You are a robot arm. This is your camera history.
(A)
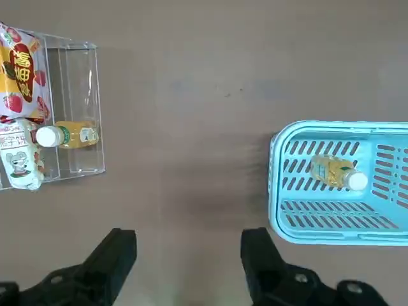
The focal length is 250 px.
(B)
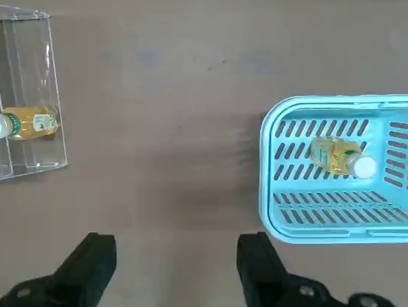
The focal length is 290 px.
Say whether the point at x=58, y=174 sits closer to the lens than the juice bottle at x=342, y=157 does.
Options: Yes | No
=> No
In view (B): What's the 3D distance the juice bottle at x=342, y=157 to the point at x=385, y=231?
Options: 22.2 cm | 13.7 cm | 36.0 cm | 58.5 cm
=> 13.7 cm
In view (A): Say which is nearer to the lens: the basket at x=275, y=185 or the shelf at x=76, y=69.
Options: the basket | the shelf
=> the basket
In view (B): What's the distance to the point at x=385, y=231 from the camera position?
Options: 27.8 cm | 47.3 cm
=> 47.3 cm
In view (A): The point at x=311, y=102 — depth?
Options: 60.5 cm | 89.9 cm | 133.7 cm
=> 60.5 cm
